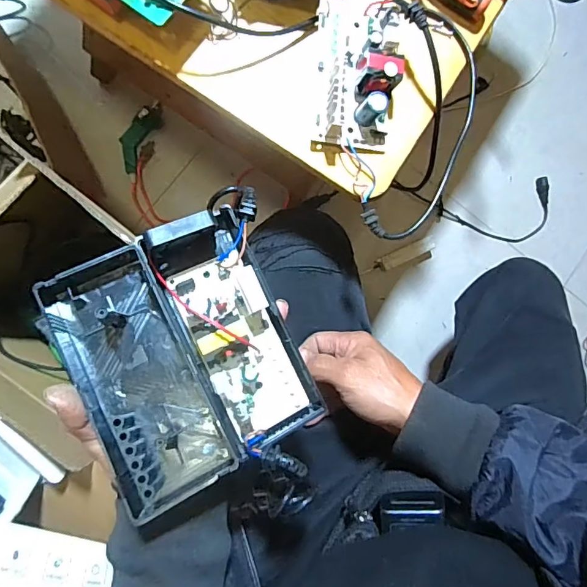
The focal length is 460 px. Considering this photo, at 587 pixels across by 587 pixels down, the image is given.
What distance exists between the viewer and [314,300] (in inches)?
18.27

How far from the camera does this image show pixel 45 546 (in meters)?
0.529

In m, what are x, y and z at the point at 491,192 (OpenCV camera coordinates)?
(0.436, -0.224, 0.950)

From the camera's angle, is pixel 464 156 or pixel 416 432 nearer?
pixel 416 432

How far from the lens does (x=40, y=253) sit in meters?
0.776

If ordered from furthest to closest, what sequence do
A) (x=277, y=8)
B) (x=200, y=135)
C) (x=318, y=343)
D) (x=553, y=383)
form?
1. (x=200, y=135)
2. (x=553, y=383)
3. (x=318, y=343)
4. (x=277, y=8)

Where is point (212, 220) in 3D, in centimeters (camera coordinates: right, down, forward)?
(-5.7, -5.4, 33.6)

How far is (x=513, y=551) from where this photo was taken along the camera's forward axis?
1.190 feet

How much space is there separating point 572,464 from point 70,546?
1.687 ft

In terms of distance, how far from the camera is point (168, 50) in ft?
1.240

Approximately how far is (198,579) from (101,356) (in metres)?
0.179

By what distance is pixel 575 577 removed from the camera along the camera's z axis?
337mm

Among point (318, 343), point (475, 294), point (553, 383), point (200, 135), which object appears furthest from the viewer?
point (200, 135)

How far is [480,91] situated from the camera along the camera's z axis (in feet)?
3.099

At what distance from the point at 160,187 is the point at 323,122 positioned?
620 millimetres

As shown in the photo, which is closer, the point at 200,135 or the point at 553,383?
the point at 553,383

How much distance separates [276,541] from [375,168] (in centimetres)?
36.6

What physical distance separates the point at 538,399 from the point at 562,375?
61mm

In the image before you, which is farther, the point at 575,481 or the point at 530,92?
the point at 530,92

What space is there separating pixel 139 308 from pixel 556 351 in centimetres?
49.3

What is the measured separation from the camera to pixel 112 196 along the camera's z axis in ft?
3.146

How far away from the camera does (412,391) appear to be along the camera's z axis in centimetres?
39.8

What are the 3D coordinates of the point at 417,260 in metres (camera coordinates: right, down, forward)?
(0.261, -0.071, 0.928)
